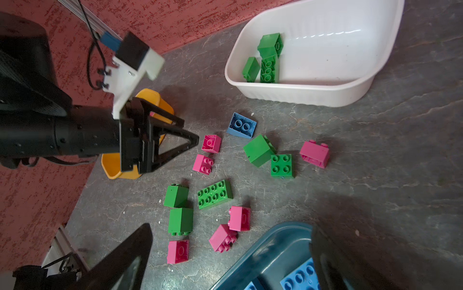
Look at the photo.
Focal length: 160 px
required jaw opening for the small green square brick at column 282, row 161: 3.1cm
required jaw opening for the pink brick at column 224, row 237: 2.8cm
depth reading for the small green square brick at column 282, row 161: 24.8cm
